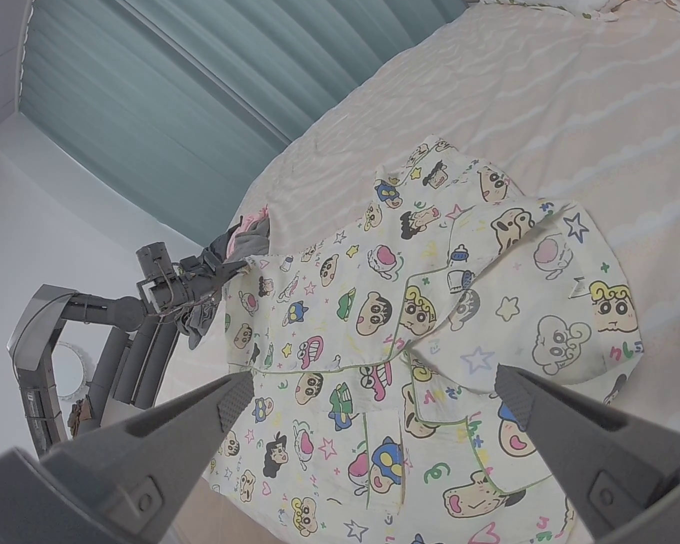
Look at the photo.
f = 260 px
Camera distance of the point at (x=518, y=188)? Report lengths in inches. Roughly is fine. 9 in
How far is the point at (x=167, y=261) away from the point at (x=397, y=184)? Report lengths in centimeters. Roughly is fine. 42 cm
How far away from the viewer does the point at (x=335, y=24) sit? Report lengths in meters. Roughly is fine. 0.98 m
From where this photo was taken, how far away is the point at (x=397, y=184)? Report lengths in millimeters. 399 mm
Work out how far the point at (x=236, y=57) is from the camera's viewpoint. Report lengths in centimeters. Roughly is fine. 114 cm
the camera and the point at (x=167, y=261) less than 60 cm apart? yes
